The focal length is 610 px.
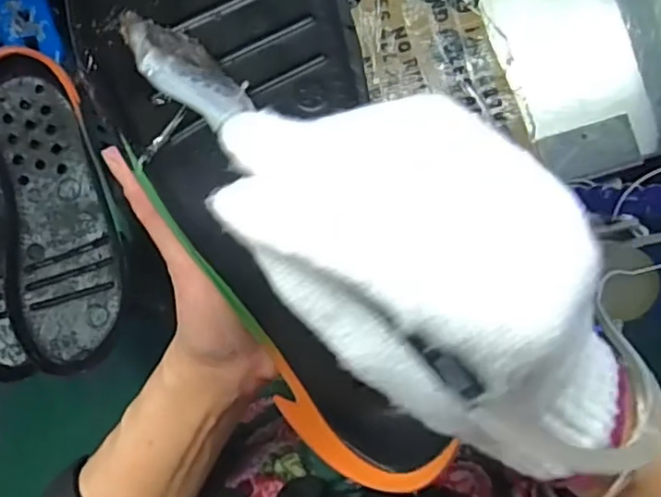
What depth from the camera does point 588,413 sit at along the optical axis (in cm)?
22.7

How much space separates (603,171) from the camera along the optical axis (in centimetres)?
58.3

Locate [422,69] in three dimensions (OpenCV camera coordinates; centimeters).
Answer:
(8.6, -17.3, 58.2)

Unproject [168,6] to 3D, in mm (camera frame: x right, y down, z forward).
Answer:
(-59, -88, 210)

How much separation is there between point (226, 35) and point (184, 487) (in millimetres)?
218

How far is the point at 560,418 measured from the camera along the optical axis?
21.7 cm

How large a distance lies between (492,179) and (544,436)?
9.1 centimetres

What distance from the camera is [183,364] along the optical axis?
0.290m

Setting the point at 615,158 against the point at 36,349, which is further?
the point at 615,158

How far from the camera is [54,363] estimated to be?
484 millimetres

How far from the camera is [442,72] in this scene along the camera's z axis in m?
0.581

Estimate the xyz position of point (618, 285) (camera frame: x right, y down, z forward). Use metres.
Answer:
(0.278, 0.031, 0.632)

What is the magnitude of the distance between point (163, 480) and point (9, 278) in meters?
0.268

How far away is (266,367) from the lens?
29.4 centimetres

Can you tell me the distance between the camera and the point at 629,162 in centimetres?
58.3

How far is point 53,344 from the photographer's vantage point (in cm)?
48.8

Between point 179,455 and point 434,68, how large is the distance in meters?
0.426

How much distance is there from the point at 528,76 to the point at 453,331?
1.152 metres

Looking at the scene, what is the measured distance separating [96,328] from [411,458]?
0.315 meters

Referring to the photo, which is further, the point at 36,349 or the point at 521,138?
the point at 521,138
